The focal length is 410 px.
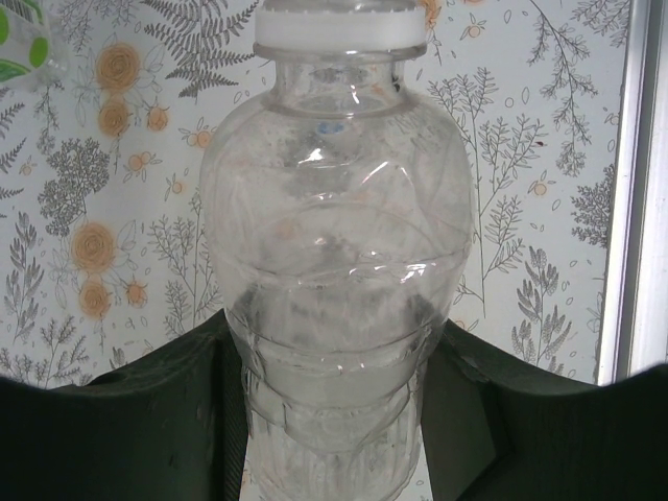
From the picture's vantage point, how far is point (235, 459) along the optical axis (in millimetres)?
111

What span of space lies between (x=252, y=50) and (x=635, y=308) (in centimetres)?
32.2

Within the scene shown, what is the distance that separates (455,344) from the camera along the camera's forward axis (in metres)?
0.094

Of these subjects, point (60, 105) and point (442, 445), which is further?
point (60, 105)

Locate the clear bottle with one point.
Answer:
(334, 209)

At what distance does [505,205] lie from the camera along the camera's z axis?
27.5 centimetres

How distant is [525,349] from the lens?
0.892 ft

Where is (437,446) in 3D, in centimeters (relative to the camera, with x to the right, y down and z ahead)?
(2.6, 4.7, 9.8)

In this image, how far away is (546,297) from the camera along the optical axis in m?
0.270

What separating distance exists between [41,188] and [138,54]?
0.453 ft

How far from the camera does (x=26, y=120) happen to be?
343 mm

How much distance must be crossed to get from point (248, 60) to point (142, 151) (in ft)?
0.363

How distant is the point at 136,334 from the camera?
322mm

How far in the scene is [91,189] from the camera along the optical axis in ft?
1.086

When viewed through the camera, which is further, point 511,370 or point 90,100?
point 90,100

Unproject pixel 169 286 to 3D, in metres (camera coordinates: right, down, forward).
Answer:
(-0.125, 0.027, 0.318)

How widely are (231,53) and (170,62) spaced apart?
0.167ft

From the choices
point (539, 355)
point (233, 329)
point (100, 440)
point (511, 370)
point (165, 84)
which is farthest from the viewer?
point (165, 84)
